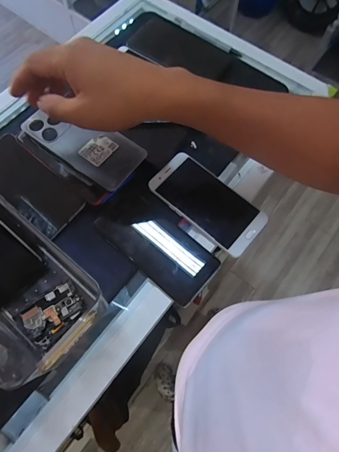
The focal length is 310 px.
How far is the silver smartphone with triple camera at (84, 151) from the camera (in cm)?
39.8
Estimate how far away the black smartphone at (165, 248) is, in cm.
38.2
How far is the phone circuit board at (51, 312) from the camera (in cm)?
34.6
